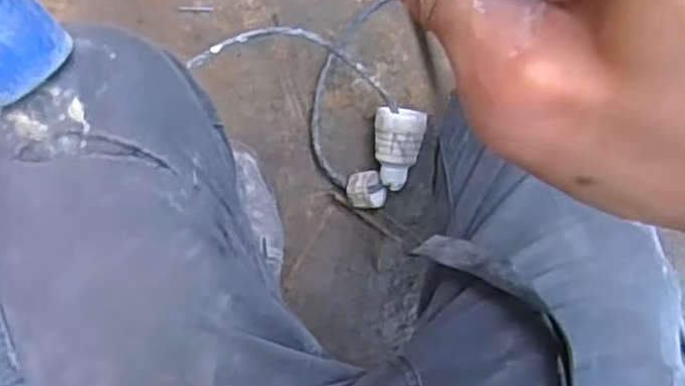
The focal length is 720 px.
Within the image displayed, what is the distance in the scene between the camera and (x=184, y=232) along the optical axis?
32.4cm

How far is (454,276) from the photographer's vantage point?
0.465 metres

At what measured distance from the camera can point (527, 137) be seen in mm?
142

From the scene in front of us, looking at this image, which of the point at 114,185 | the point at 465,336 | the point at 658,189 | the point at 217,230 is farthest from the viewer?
the point at 465,336

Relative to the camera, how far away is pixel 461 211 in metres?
0.506

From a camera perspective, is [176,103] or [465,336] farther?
[465,336]

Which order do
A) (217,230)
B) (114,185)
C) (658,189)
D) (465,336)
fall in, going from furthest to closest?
(465,336)
(217,230)
(114,185)
(658,189)

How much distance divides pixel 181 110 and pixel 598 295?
279 mm

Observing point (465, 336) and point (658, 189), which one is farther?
point (465, 336)

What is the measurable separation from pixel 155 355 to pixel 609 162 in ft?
0.800

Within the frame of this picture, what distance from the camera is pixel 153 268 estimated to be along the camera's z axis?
0.318 m

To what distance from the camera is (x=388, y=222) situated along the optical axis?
73.5 centimetres

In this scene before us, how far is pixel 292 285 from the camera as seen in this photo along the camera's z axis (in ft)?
2.504

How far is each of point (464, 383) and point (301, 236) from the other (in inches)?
14.58

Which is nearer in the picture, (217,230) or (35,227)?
(35,227)

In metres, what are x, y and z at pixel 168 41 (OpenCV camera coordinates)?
(-0.188, -0.163, 0.771)

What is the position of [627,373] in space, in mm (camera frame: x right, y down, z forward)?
(171, 108, 437)

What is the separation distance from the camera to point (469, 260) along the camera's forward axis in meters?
0.458

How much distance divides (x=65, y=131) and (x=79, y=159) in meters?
0.013

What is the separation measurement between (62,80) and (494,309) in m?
0.281

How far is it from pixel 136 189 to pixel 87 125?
0.034 meters

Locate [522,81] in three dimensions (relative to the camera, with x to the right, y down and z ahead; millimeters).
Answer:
(35, -21, 138)

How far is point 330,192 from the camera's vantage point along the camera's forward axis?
28.98 inches
